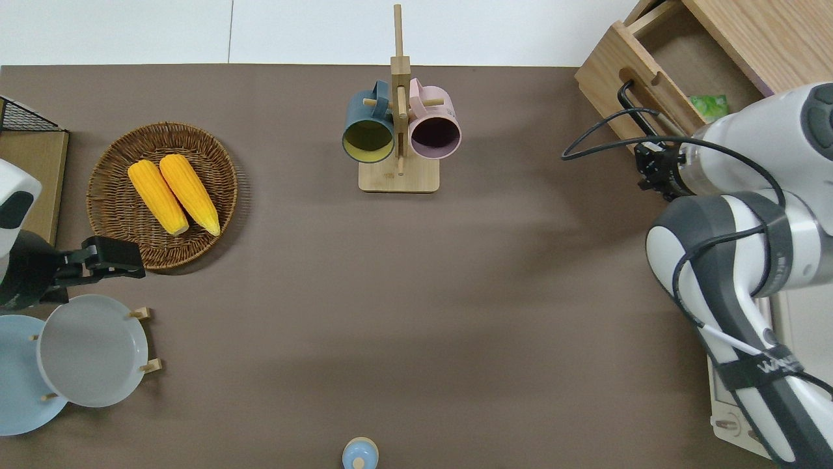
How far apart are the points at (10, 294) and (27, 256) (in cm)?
3.3
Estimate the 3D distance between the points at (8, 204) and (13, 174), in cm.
2.4
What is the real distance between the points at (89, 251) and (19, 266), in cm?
5.9
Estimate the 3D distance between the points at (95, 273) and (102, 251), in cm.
4.4
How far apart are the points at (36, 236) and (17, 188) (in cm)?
7.7
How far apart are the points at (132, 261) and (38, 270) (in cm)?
8.3
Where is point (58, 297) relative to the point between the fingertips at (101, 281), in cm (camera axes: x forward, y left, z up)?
-1.4, 3.9, -1.6
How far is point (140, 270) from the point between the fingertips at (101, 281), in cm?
5.6
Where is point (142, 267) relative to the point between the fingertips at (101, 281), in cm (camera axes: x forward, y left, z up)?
-1.0, -5.3, 1.7
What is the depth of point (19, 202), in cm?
34.8
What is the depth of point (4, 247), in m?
0.346
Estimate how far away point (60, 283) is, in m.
0.431
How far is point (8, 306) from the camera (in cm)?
38.3
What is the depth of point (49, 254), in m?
0.403
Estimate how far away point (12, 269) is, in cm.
36.5
